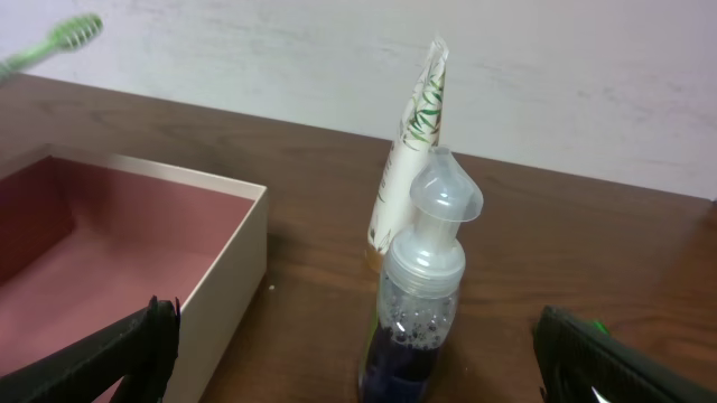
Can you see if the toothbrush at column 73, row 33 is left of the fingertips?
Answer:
yes
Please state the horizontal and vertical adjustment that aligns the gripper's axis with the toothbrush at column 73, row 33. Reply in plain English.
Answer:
The gripper should go 16.3 centimetres to the left and 7.3 centimetres up.
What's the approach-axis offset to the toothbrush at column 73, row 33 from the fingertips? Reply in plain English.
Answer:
Still 15.5 centimetres.
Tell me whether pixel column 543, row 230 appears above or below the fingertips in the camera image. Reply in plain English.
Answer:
In the camera image, pixel column 543, row 230 is above the fingertips.
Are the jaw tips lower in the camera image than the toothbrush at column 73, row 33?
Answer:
Yes.
